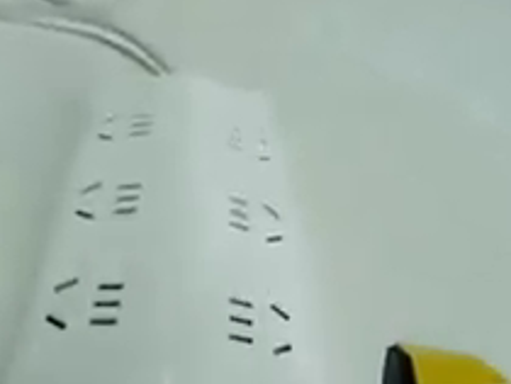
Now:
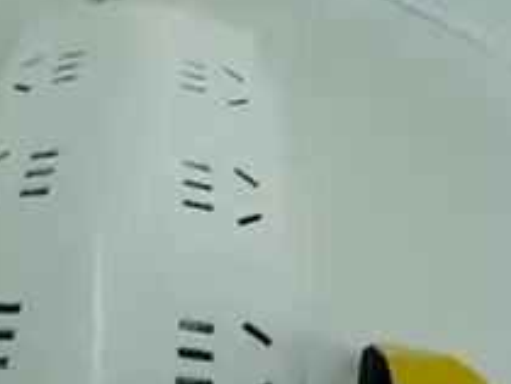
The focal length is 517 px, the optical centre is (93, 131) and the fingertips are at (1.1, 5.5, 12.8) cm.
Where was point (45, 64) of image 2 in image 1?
[123, 123]
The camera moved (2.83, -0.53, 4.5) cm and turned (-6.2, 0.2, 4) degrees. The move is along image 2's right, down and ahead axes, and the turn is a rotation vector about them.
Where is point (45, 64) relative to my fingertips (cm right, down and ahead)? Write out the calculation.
In image 1: (123, 123)
Lens distortion: small
Corrected for the turn = (123, 123) rotated by (6.2, -0.2, -4) degrees = (119, 65)
Disparity in x = 119 - 45 = 74 px
Pixels from centre = 119 - 93 = 26 px
Depth = (focal length * move right - pixels from centre * move ahead) / disparity = (517 * 2.83 - 26 * 4.5) / 74 = (1463.11 - 117) / 74 = 1346.11 / 74 = 18.2 cm
Right of the camera = (x - centre x) * depth / focal length = (45 - 93) * 18.2 / 517 = -1.7 cm
Down from the camera = (y - centre y) * depth / focal length = (64 - 131) * 18.2 / 517 = -2.4 cm
Offset = (right, down, depth) - fingertips = (-1.7, -2.4, 18.2) - (1.1, 5.5, 12.8) = (-2.8, -7.9, 5.4) cm
Is that point where the fingertips would close? no
